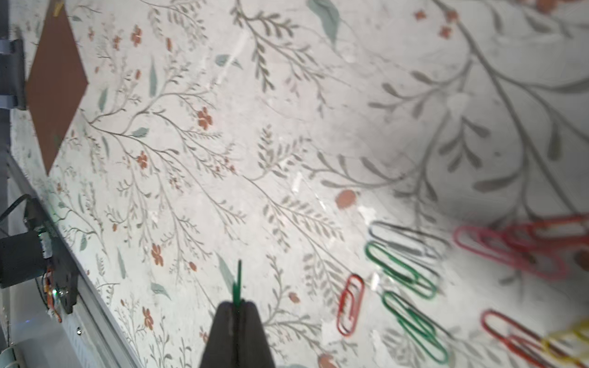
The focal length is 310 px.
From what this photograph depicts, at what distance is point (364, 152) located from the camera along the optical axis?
0.455 ft

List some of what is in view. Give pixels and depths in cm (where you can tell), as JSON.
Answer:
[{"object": "loose paperclips", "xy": [407, 279], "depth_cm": 13.8}, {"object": "green paperclip", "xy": [238, 282]}]

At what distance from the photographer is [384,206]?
5.45 inches

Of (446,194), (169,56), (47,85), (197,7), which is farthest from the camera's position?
(47,85)

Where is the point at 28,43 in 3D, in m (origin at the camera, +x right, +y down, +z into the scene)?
(-0.403, -0.197, 0.391)

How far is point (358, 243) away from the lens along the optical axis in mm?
148

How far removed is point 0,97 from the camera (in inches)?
16.05

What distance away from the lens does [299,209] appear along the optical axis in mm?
162

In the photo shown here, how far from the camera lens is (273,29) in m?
0.15

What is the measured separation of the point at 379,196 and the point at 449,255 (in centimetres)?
3.0

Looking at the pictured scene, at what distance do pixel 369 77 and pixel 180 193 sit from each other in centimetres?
15.1

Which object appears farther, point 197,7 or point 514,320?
point 197,7

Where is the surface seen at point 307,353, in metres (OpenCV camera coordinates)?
(0.004, 0.080, 0.174)

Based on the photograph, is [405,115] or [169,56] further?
[169,56]

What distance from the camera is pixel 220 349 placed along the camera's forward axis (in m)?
0.08

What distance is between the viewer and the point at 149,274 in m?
0.26

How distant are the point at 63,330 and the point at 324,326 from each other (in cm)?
45.8

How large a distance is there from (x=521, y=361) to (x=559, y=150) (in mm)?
65
